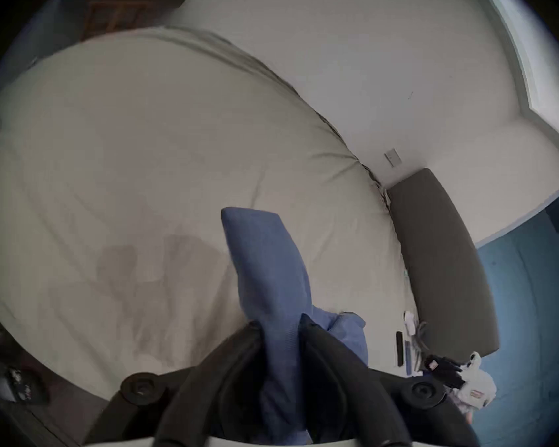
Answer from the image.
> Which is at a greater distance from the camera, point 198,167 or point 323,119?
point 323,119
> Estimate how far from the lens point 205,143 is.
346 mm
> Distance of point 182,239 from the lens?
241 mm
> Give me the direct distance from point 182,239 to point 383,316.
653 mm
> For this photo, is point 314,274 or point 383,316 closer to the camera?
point 314,274
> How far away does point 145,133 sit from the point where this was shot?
258 mm
